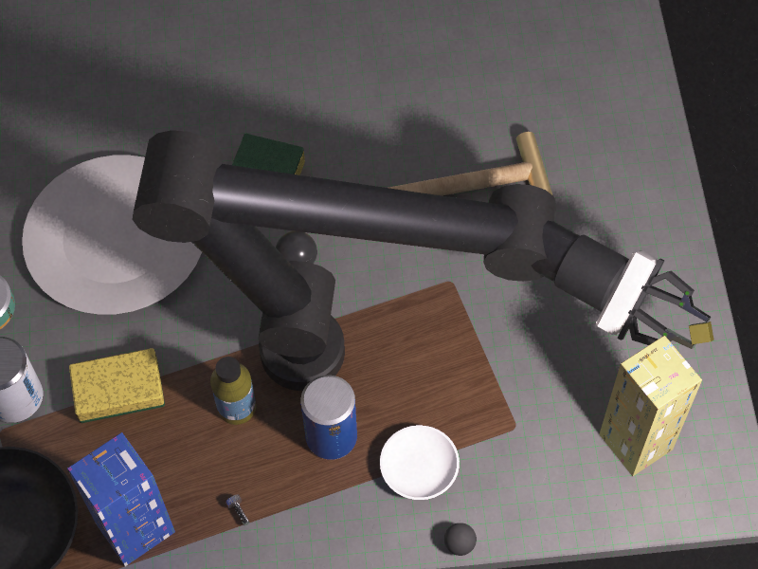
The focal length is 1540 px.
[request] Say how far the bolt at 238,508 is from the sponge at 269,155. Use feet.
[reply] 1.7
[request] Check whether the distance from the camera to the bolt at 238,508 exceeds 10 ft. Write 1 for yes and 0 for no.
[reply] 0
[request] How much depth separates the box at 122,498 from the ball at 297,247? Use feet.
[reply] 1.0
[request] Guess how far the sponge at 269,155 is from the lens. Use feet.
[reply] 7.0
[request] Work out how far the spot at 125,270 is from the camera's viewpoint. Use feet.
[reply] 6.9
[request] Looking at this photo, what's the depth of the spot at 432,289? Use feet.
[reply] 6.8
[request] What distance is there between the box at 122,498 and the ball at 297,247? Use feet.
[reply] 1.5
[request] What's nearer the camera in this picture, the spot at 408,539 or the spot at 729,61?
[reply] spot at 408,539
